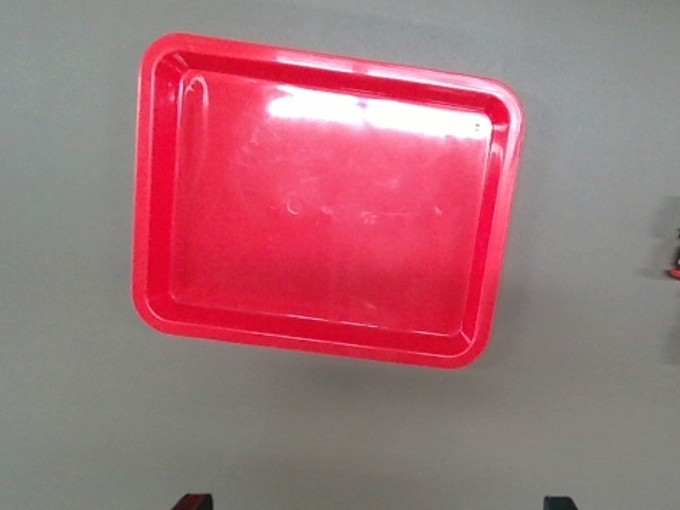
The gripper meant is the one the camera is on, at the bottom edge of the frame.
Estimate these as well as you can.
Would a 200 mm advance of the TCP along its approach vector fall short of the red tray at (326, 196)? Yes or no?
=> yes
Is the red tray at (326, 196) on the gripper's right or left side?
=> left
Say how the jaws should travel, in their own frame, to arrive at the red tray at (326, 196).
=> left 73 mm; up 124 mm; forward 371 mm
